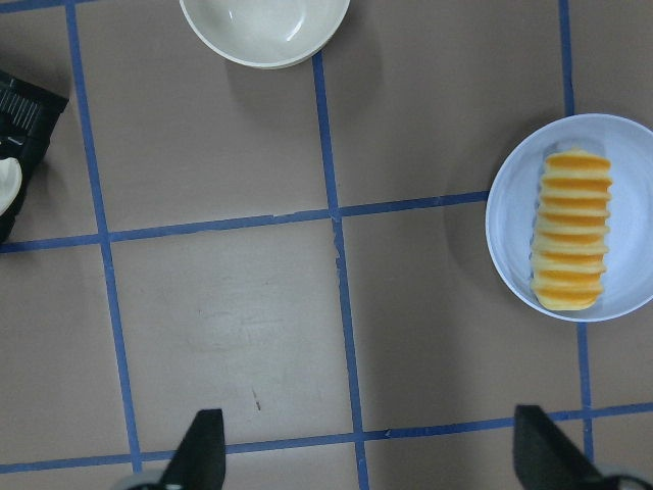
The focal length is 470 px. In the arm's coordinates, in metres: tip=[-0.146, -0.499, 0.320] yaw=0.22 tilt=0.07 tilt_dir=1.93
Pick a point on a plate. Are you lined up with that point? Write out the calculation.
Plate: pixel (613, 137)
Where the gripper would land: (347, 287)
Offset right in the picture ≈ 0.262 m
Offset up in the picture ≈ 0.144 m
Picture right, in the arm's axes = (cos(yaw), sin(yaw)) = (cos(0.22), sin(0.22)) = (0.976, 0.218)
Picture up, in the arm's axes = (-sin(yaw), cos(yaw)) = (-0.218, 0.976)
Move = offset right * picture right + offset up * picture up = 0.262 * (0.976, 0.218) + 0.144 * (-0.218, 0.976) = (0.224, 0.198) m
Goal = tip + move = (-0.146, -0.499) + (0.224, 0.198) = (0.078, -0.301) m
Length of the move = sqrt(0.224^2 + 0.198^2) = 0.299 m
Lined up (within 0.02 m)? 0.299 >= 0.02, so no
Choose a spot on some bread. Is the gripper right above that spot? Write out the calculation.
Bread: pixel (567, 249)
Where the gripper would land: (347, 287)
Offset right in the picture ≈ 0.203 m
Offset up in the picture ≈ 0.038 m
Picture right, in the arm's axes = (cos(yaw), sin(yaw)) = (cos(0.22), sin(0.22)) = (0.976, 0.218)
Picture up, in the arm's axes = (-sin(yaw), cos(yaw)) = (-0.218, 0.976)
Move = offset right * picture right + offset up * picture up = 0.203 * (0.976, 0.218) + 0.038 * (-0.218, 0.976) = (0.190, 0.081) m
Goal = tip + move = (-0.146, -0.499) + (0.190, 0.081) = (0.044, -0.418) m
Length of the move = sqrt(0.190^2 + 0.081^2) = 0.207 m
Lined up (within 0.02 m)? 0.207 >= 0.02, so no
